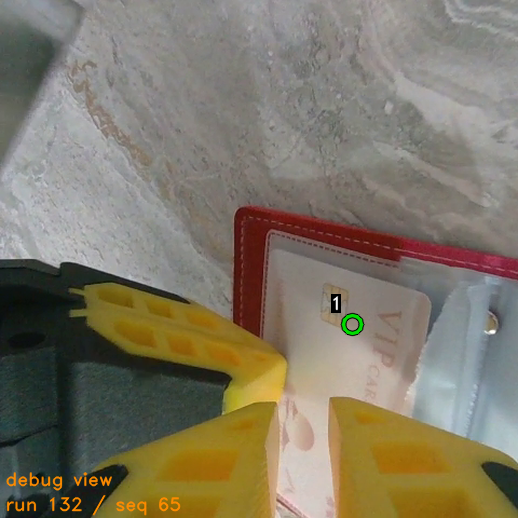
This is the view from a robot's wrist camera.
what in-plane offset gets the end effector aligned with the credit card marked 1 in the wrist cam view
0.014 metres to the right; 0.005 metres up

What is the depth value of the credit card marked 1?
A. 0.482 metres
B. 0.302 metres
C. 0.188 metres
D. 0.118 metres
D. 0.118 metres

